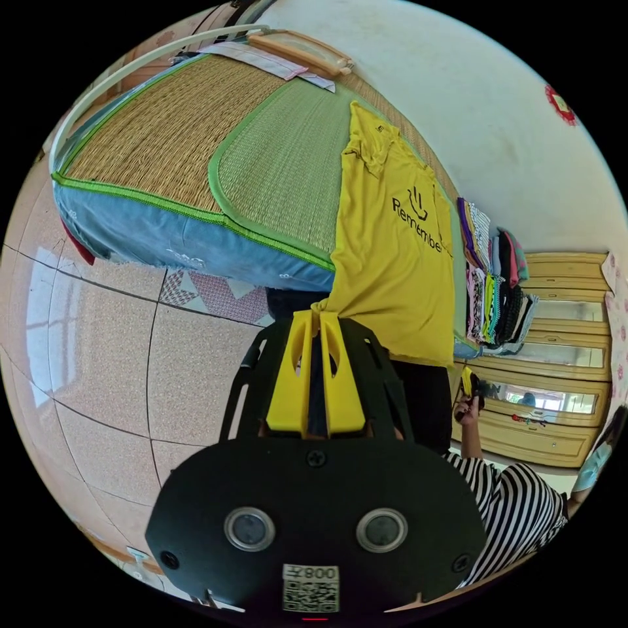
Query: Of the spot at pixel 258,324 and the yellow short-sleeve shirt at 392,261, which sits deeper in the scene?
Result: spot at pixel 258,324
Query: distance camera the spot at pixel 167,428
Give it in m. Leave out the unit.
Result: 0.606
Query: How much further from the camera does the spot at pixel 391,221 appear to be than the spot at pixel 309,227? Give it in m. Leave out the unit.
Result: 0.132
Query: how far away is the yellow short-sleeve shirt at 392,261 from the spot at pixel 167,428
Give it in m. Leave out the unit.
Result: 1.137
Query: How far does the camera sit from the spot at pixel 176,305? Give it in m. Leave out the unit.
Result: 0.633
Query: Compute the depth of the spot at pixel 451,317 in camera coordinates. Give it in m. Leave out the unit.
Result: 0.615
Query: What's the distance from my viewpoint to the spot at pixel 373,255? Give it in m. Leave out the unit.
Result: 0.361
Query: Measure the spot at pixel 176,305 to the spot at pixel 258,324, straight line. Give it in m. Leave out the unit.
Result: 0.375
